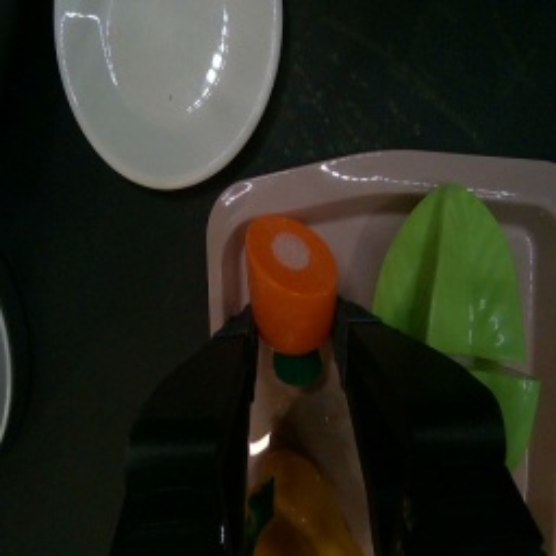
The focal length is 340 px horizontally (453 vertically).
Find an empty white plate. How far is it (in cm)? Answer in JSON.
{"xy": [170, 90], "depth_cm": 14.8}
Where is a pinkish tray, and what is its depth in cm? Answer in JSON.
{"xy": [239, 229], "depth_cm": 14.5}
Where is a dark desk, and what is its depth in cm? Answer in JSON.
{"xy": [66, 307], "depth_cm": 16.9}
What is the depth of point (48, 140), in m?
0.163
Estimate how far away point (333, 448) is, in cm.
15.4
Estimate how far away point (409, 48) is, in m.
0.137
